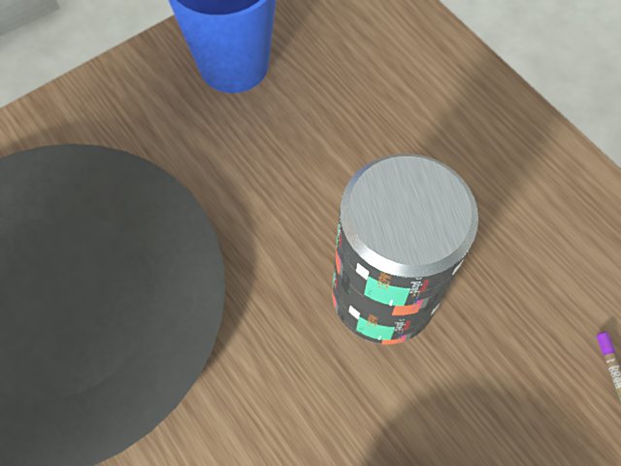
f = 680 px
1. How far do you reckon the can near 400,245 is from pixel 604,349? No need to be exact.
181 millimeters
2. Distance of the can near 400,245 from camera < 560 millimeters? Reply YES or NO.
YES
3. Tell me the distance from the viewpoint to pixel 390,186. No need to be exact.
326 millimeters
